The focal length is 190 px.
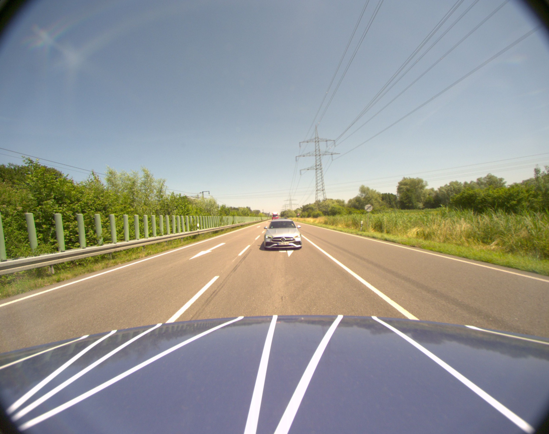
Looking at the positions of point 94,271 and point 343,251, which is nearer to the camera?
point 94,271

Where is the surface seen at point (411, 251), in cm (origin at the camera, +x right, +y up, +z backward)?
(593, -143, -845)

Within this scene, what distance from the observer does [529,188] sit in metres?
13.4

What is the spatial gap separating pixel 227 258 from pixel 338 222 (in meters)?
21.0

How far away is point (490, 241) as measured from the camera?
26.8 feet

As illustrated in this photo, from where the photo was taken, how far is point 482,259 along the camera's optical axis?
20.3 feet

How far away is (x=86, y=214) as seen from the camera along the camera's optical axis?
30.1 ft

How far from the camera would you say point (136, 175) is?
16.1 meters

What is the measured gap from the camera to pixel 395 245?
10073mm

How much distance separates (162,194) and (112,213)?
592 cm

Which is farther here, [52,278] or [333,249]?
[333,249]

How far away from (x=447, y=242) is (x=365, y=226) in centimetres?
1000

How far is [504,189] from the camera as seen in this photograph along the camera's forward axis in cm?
1473

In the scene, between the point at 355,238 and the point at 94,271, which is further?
the point at 355,238

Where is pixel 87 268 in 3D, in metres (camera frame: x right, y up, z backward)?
(-6.94, -1.82, -7.12)

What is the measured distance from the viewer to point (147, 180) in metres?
16.6

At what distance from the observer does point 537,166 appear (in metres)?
12.1

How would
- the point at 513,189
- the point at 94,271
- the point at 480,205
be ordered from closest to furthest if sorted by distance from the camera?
the point at 94,271
the point at 513,189
the point at 480,205

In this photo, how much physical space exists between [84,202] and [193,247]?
5.59 m

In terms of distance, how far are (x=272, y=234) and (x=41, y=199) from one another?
9.56 metres

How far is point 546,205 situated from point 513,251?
999cm

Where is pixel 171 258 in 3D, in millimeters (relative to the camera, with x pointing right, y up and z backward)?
(-4672, -1767, -8612)

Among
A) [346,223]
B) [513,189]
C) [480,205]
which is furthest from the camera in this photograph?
[346,223]
